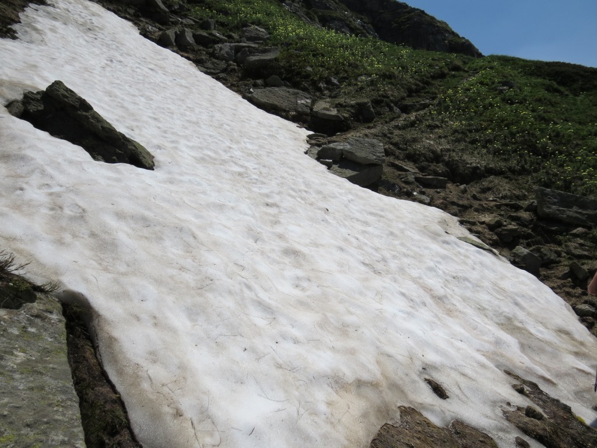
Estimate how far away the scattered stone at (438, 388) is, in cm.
467.6
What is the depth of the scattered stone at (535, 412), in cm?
474.6
